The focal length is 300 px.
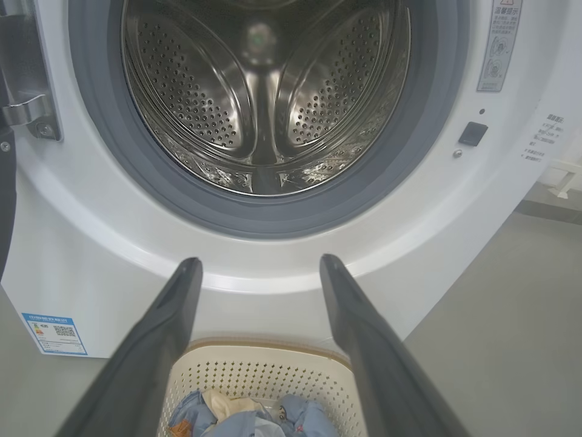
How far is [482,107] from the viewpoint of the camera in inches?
11.28

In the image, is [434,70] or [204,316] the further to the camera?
[204,316]

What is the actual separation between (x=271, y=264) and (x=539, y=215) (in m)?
1.48

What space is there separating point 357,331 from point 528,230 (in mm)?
1457

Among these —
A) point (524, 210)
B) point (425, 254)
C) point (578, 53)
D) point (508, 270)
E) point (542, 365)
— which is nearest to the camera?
point (578, 53)

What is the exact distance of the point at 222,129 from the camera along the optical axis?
55.3cm

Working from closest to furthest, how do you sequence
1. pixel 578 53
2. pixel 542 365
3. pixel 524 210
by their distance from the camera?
1. pixel 578 53
2. pixel 542 365
3. pixel 524 210

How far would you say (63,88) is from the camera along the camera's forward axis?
220 mm

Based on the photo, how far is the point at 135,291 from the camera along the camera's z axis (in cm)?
35.6

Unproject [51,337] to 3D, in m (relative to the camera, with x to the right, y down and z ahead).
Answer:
(-0.340, 0.170, 0.397)

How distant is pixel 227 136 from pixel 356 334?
0.53 metres

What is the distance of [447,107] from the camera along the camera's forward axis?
0.28 meters

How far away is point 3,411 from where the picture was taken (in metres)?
0.37

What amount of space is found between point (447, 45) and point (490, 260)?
92.8cm

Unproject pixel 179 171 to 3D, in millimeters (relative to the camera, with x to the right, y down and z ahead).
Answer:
(-119, -50, 314)

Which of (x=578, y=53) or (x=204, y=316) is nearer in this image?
(x=578, y=53)

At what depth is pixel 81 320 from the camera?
1.244 feet

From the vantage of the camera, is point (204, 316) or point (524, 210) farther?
point (524, 210)

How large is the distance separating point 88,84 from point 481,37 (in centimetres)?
32.2

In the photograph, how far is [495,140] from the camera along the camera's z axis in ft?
1.00

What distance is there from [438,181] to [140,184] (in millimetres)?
312

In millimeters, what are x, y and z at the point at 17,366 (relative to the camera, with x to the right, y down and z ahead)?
(-421, 229, 421)

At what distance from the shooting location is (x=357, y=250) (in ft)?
1.24
